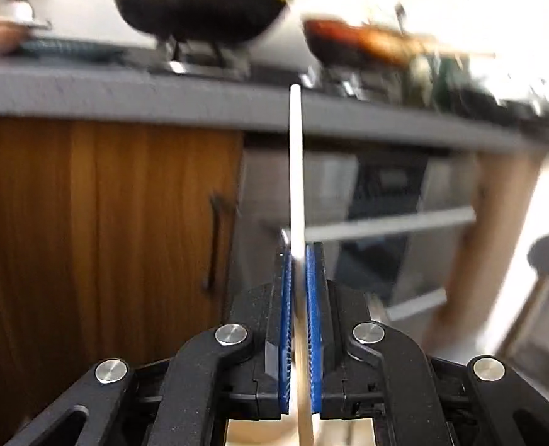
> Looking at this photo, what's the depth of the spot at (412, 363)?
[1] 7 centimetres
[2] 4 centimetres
1
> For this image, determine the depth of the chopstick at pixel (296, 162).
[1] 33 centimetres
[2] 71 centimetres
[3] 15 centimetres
3
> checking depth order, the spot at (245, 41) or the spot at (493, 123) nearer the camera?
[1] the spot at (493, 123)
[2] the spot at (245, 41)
2
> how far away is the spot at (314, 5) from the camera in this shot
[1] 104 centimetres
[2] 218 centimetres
1
